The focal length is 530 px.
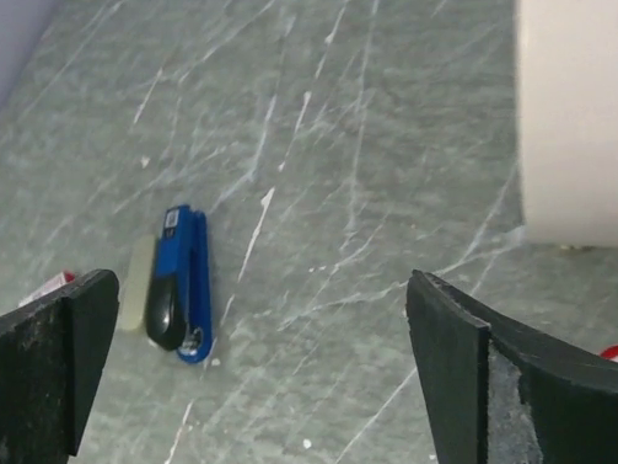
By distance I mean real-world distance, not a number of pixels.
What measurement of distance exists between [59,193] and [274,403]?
39.6cm

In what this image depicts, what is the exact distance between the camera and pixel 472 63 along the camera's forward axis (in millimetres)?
501

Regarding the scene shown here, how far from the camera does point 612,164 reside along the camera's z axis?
240 mm

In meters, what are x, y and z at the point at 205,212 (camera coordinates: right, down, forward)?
(-0.109, -0.021, 0.555)

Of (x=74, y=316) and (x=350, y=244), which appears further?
(x=350, y=244)

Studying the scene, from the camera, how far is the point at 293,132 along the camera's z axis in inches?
21.61

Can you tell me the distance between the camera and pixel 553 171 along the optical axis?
254mm

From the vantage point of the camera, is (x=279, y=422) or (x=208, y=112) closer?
(x=279, y=422)

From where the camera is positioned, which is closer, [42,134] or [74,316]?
[74,316]

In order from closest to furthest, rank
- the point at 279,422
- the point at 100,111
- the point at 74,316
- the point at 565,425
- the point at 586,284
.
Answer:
1. the point at 565,425
2. the point at 74,316
3. the point at 586,284
4. the point at 279,422
5. the point at 100,111

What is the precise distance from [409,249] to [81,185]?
0.416 metres

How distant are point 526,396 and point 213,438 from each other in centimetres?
42.8

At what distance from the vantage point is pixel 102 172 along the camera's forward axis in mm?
635

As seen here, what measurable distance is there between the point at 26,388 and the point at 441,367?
8.6cm

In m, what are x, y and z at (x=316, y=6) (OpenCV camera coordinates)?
(0.008, -0.256, 0.601)

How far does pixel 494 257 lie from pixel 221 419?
0.268 metres

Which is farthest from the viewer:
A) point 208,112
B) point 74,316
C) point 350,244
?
point 208,112

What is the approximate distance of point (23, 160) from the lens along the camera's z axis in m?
0.704

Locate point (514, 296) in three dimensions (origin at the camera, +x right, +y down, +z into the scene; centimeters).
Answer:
(15.6, 4.8, 41.6)

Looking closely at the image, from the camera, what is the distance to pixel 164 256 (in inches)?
19.54

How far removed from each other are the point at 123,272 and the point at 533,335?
1.736 feet

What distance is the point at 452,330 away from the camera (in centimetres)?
11.3

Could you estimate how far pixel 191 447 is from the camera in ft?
1.538
